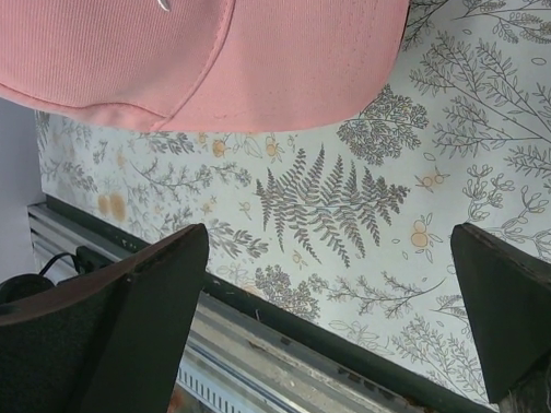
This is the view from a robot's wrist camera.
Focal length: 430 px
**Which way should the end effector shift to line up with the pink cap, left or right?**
My answer: left.

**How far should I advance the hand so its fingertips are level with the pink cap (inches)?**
About 3.2 in.

